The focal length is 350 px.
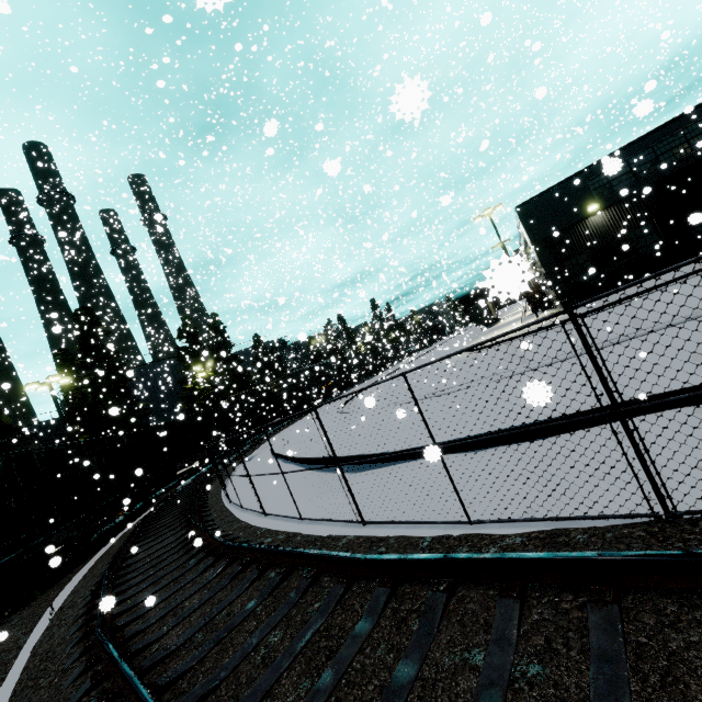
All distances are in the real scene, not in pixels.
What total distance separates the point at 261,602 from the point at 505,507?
3378 mm

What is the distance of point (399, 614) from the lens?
129 inches

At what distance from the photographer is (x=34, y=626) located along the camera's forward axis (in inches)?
315

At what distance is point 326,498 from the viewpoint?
26.1 feet

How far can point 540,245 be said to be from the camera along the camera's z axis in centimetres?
2341

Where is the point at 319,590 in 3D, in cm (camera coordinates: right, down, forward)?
(-38, 290, 425)

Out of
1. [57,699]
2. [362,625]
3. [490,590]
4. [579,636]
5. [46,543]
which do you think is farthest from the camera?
[46,543]

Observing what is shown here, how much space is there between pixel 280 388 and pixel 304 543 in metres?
34.6

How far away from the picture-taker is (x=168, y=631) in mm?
4887

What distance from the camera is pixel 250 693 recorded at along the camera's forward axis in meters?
3.12

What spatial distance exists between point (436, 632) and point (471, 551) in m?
1.10

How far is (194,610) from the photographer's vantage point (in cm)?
515

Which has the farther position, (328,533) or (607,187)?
(607,187)

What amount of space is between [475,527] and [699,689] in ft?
8.33

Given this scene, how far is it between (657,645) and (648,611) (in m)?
0.25

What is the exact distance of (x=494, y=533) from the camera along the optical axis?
4043 millimetres

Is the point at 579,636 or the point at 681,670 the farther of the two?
the point at 579,636

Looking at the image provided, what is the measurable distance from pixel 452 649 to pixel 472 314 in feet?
160

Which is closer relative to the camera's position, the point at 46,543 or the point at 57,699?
the point at 57,699

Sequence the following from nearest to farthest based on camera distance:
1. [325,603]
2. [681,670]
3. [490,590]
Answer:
[681,670]
[490,590]
[325,603]

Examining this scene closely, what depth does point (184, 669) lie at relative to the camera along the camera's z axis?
3.83m

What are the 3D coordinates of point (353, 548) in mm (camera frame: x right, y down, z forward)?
(39, 2825, 5008)

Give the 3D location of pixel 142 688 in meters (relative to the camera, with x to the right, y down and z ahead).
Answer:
(-2.05, 3.31, 3.45)
